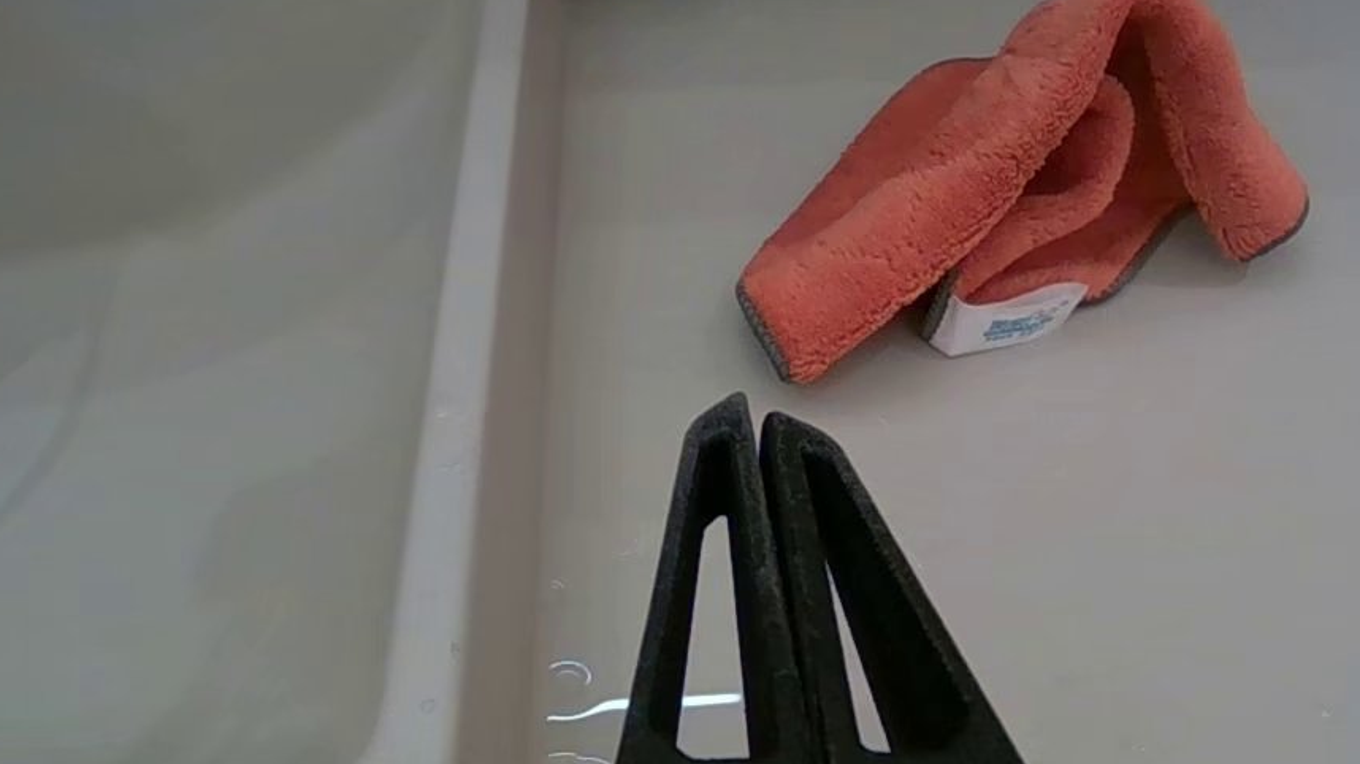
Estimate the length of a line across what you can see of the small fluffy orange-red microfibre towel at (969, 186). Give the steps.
Physical span ≈ 15.1 cm
Edges: (753, 257), (1245, 97)
Apparent span = √((1245 - 753)² + (257 - 97)²) = 517 px
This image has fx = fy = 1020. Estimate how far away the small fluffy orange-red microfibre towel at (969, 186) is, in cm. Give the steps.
Depth = focal length · physical span / apparent span = 1020 · 15.1 / 517 = 29.8 cm
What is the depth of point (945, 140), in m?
0.28
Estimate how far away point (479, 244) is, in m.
0.25
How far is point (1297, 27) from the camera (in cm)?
42.2
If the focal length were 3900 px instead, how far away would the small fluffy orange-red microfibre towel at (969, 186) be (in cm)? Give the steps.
Depth = focal length · physical span / apparent span = 3900 · 15.1 / 517 = 113.9 cm
